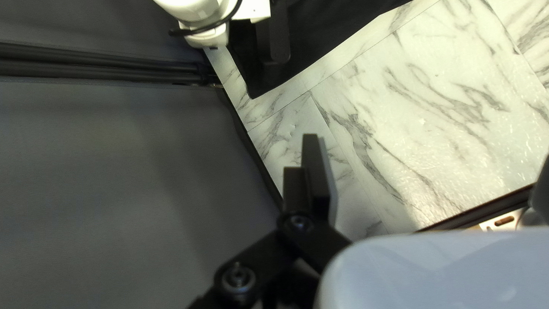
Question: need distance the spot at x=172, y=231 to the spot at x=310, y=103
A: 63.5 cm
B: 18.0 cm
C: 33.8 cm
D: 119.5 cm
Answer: C: 33.8 cm

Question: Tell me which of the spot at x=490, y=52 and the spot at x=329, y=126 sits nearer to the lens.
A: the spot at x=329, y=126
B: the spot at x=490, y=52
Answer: B: the spot at x=490, y=52

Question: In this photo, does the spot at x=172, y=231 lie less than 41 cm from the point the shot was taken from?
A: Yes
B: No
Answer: B: No

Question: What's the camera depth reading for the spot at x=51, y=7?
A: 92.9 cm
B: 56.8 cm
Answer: B: 56.8 cm

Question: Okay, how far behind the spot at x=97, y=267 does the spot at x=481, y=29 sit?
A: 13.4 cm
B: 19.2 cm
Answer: A: 13.4 cm

